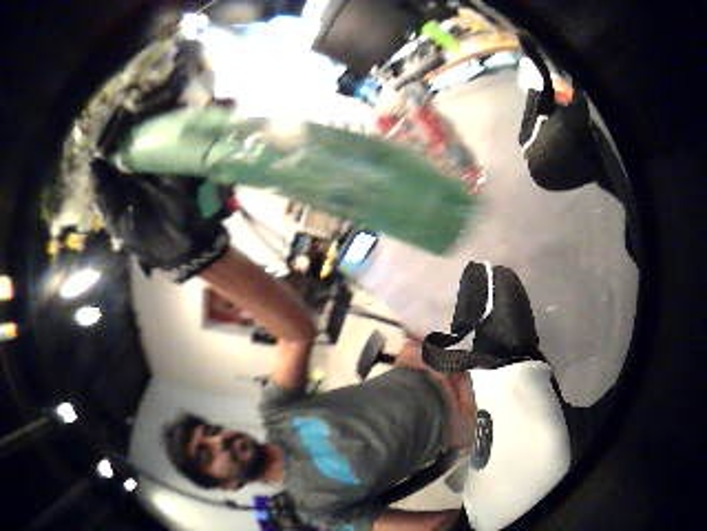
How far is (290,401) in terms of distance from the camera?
1.147 feet
